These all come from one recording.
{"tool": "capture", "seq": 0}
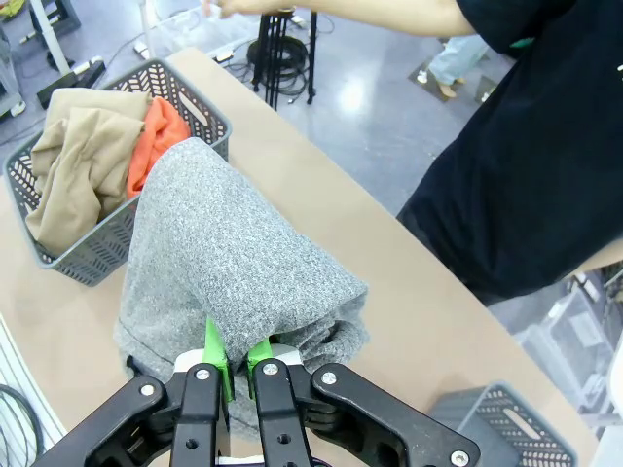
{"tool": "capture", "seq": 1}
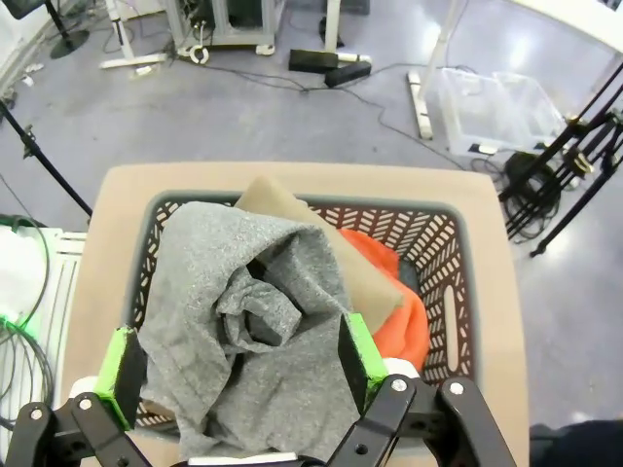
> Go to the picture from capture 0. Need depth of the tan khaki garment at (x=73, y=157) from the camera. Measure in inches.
13.3 inches from the camera.
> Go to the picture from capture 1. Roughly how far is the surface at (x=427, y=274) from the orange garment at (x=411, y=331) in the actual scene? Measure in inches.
Around 4.8 inches, point to point.
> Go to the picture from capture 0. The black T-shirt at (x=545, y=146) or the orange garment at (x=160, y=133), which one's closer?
That would be the black T-shirt.
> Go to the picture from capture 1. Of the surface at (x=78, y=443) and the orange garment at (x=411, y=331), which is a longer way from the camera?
It would be the orange garment at (x=411, y=331).
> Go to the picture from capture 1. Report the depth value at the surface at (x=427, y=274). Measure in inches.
15.1 inches from the camera.
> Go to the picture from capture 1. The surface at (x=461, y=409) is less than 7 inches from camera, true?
yes
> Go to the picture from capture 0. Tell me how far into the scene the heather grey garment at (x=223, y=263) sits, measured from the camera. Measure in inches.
5.0 inches from the camera.
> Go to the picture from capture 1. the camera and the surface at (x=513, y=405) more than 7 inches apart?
yes
